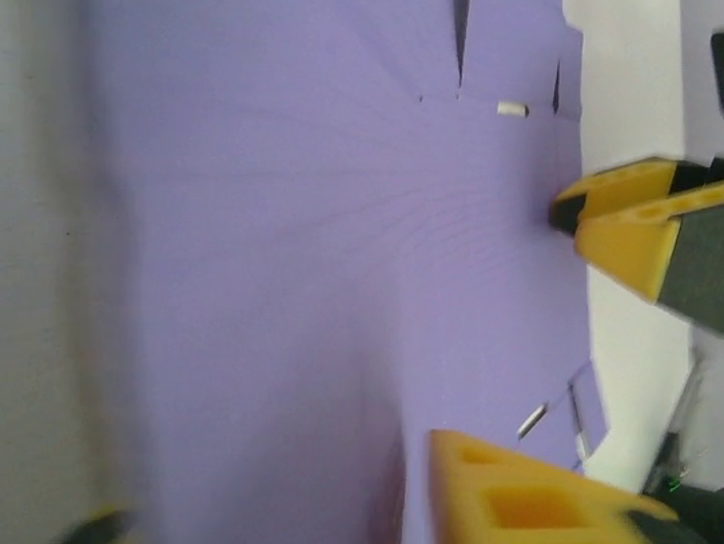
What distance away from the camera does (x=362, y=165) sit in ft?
0.487

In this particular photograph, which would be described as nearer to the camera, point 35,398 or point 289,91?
point 35,398

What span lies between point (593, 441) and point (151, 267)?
308mm

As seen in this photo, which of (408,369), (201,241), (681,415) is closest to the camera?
(201,241)

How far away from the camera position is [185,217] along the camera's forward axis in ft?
0.348

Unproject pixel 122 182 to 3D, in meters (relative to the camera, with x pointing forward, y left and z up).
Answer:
(0.095, 0.044, 0.017)

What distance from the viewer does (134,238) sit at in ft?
0.320

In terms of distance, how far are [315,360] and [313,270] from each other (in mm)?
23

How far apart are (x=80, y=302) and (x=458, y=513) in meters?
0.070

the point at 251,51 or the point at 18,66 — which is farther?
the point at 251,51

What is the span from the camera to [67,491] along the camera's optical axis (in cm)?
8.8

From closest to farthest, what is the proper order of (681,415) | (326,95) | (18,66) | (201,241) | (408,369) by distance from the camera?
(18,66) → (201,241) → (326,95) → (408,369) → (681,415)

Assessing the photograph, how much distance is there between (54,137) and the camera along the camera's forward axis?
0.281 ft

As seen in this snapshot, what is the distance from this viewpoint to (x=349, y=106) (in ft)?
0.471

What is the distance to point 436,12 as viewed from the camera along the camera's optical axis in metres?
0.174

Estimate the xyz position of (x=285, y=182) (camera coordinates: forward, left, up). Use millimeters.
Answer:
(127, 19, 22)

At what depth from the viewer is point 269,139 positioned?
0.122m

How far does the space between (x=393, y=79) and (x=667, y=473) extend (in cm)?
45.9

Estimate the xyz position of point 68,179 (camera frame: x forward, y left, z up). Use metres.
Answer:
(0.088, 0.050, 0.016)

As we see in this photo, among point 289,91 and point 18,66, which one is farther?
point 289,91

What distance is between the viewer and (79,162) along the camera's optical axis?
0.292ft

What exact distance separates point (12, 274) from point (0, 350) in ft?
0.039

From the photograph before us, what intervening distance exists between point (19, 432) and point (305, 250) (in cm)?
7.1
